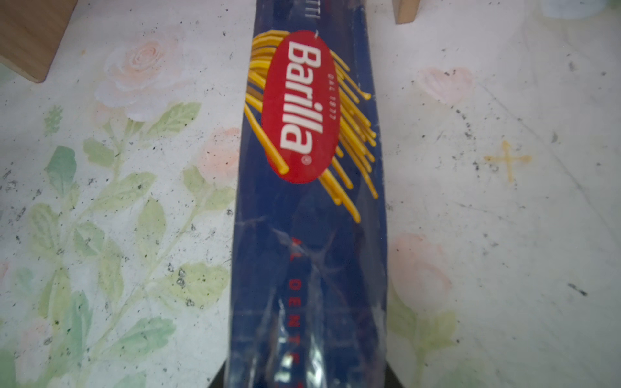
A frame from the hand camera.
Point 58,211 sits 0.19 m from the camera.
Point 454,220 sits 0.13 m from the camera.
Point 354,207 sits 0.07 m from the camera.
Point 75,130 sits 0.21 m from the camera.
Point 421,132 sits 0.15 m from the camera.
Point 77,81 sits 0.23 m from the camera.
